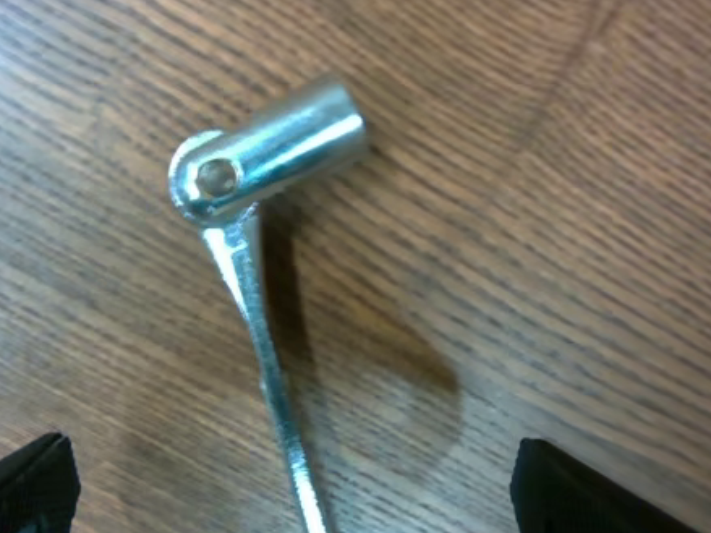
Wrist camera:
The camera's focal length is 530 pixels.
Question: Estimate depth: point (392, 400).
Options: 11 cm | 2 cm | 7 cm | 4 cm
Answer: 11 cm

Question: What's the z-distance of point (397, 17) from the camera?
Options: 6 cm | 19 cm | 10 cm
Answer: 10 cm

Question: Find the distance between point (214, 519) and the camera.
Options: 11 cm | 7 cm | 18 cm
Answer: 11 cm

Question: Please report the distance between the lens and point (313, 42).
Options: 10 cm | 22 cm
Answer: 10 cm

